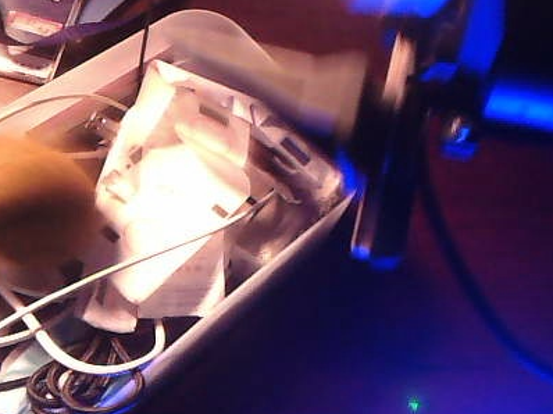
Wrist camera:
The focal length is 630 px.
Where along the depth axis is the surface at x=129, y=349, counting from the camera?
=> 30 cm
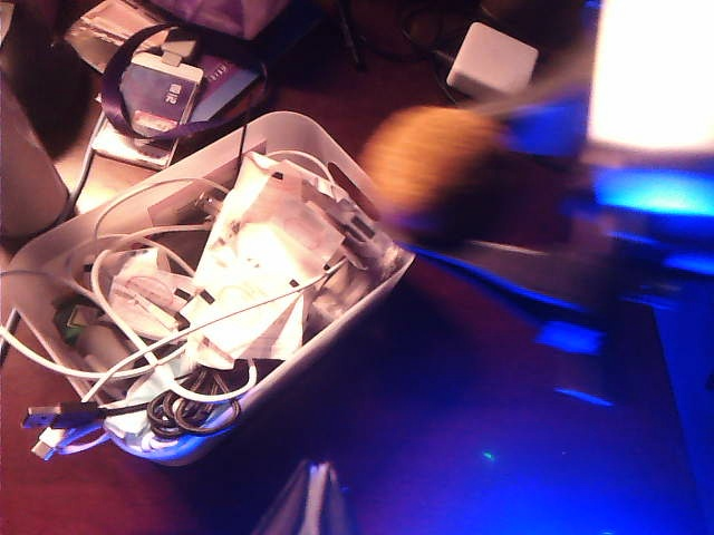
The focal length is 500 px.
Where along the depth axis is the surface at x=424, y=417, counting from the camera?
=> 38 cm
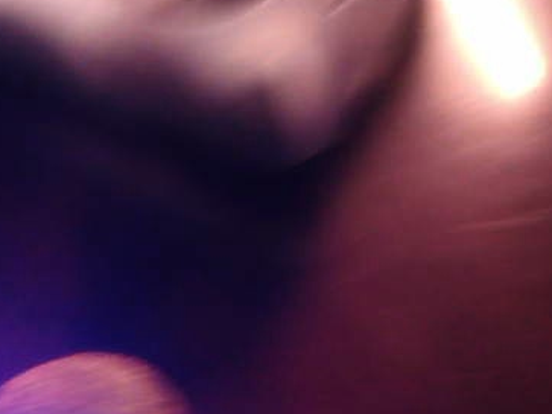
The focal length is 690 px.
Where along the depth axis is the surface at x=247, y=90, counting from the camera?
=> 22 cm
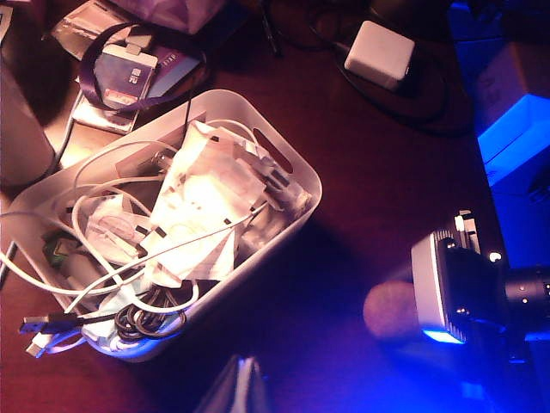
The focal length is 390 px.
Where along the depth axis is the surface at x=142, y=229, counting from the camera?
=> 32 cm
